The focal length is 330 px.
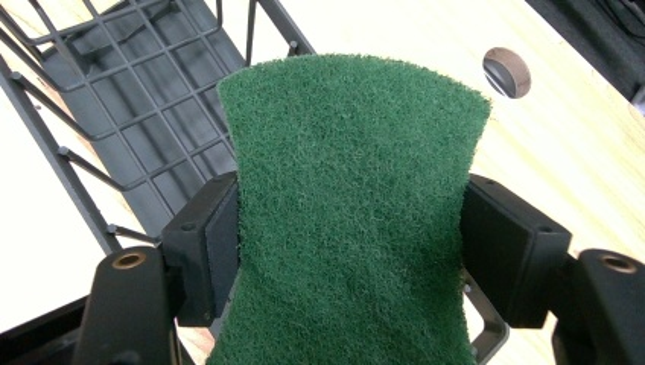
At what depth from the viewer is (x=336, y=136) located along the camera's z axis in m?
0.080

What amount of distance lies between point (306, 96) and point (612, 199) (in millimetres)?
323

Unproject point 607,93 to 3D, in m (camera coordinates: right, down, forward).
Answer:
(0.271, -0.084, 0.312)

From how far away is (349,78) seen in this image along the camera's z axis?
0.263ft

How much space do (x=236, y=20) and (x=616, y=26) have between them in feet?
6.129

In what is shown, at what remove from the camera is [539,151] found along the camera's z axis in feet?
0.894

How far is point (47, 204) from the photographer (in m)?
0.176

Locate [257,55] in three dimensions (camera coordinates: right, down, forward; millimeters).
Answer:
(-44, -87, 227)

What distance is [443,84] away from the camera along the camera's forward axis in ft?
0.270

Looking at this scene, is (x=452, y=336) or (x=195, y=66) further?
(x=195, y=66)

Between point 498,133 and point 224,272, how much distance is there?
0.259m

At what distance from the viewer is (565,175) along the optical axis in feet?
0.896

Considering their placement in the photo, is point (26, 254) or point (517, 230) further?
point (26, 254)

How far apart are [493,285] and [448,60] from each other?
24.2 centimetres

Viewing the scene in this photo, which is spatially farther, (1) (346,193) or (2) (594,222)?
(2) (594,222)

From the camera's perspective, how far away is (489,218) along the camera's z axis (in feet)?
0.253

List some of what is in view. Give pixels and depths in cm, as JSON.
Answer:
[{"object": "basket", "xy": [130, 99], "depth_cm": 18.5}]

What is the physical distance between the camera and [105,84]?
0.183m
